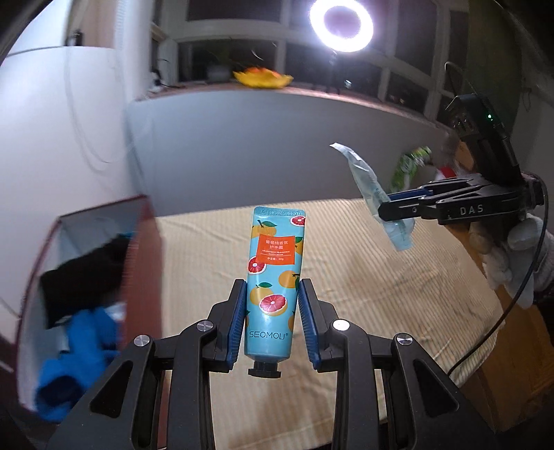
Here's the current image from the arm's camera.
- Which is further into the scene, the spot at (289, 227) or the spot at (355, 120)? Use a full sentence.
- Ranking the spot at (289, 227) and the spot at (355, 120) by depth, the farther comes out as the spot at (355, 120).
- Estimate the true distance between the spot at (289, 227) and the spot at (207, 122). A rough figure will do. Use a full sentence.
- The spot at (289, 227) and the spot at (207, 122) are 60 cm apart.
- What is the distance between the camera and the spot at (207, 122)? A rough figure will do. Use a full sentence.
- Along the camera's viewing axis, the spot at (207, 122) is 59 cm out.
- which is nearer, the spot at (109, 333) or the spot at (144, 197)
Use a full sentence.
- Out of the spot at (109, 333) and the spot at (144, 197), closest to the camera is the spot at (109, 333).
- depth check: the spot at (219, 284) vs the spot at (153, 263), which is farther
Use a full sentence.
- In this photo, of the spot at (219, 284) and the spot at (153, 263), the more distant one is the spot at (219, 284).
